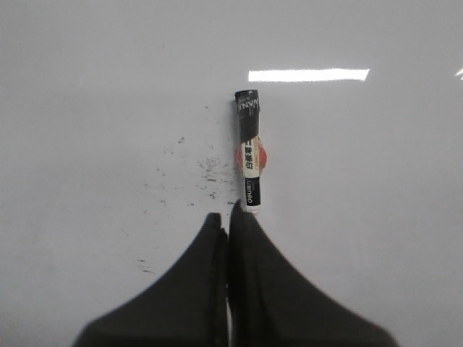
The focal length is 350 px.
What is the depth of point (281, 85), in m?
0.34
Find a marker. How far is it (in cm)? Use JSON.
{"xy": [251, 155], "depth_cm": 32.7}
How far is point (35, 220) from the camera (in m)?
0.36
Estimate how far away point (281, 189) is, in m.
0.36
